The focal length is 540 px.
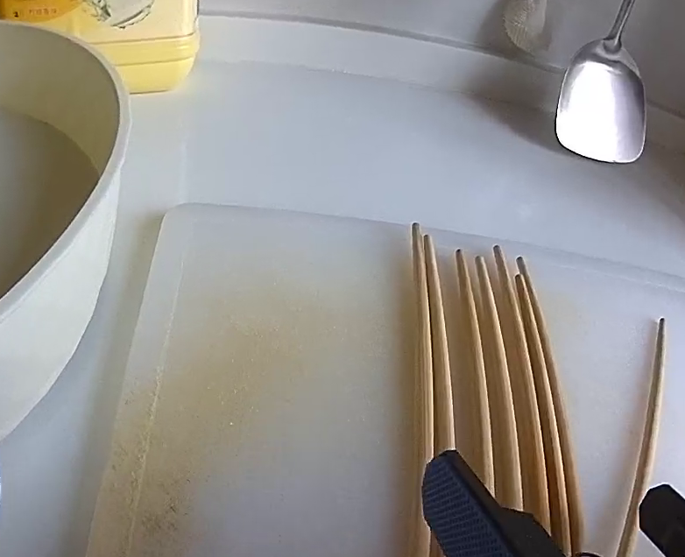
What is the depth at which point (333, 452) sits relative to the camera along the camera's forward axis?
0.592 feet

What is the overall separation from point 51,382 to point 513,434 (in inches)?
6.84

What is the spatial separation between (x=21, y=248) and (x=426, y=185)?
229 mm

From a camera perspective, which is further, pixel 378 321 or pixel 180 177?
pixel 180 177

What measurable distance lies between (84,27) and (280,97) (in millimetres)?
144

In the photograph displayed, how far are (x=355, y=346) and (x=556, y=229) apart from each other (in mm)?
184

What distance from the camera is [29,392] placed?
0.15 m

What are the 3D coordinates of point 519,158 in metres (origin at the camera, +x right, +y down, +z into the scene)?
(0.134, -0.087, 0.378)

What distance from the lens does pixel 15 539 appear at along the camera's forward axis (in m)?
0.14

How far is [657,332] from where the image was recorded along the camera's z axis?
270 mm

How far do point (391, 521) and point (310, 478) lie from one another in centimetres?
3.2

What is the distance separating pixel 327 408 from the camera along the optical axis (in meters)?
0.19

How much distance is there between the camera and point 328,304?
22.6 centimetres

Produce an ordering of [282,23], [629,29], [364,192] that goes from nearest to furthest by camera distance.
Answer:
[364,192] < [282,23] < [629,29]

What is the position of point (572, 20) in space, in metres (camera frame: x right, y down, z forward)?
(0.216, -0.223, 0.407)

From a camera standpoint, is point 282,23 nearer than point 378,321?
No

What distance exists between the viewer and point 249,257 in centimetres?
23.6

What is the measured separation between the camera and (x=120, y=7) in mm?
282

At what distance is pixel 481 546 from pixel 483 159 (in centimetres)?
31.5

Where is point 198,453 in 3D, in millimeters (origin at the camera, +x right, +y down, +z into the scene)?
(-47, 59, 169)

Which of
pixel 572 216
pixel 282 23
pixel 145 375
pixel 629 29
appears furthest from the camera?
pixel 629 29

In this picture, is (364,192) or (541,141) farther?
(541,141)

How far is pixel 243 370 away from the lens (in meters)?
0.20
